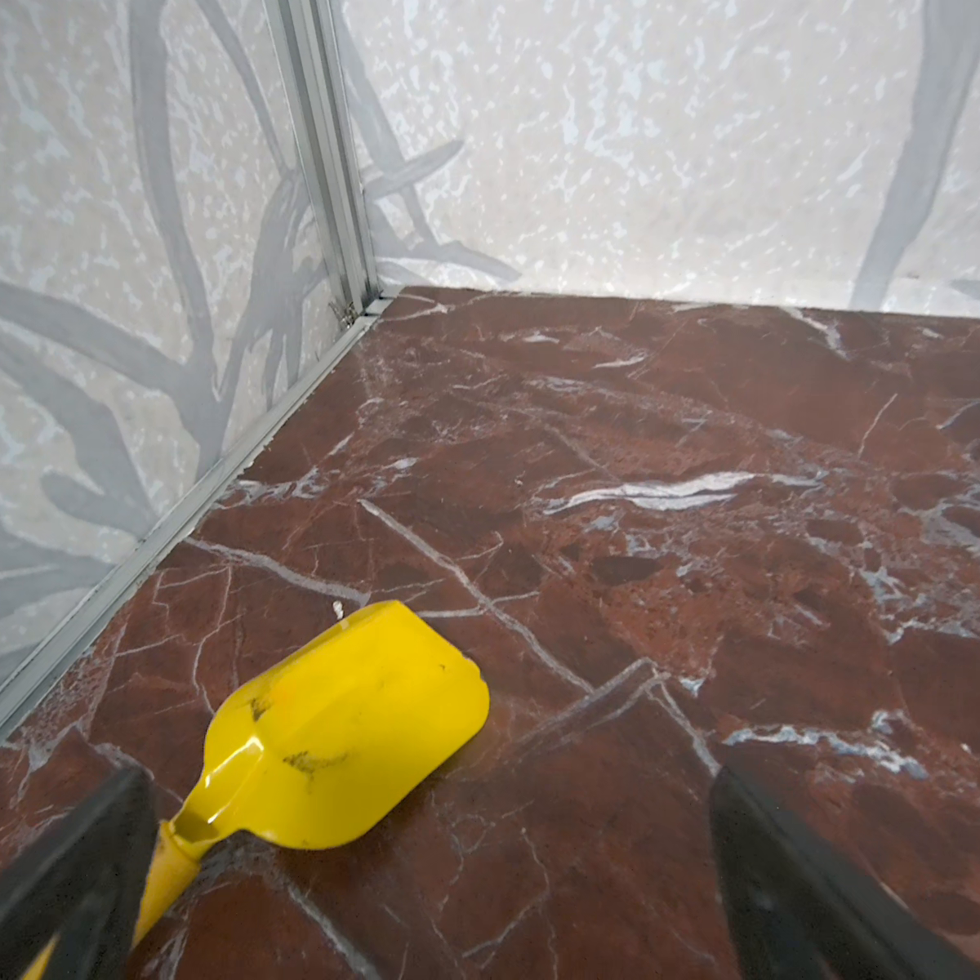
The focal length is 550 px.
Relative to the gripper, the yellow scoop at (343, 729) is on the left.
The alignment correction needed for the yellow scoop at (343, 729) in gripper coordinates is 2.8 cm left and 5.3 cm down.
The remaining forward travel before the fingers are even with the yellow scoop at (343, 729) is 6.1 cm.
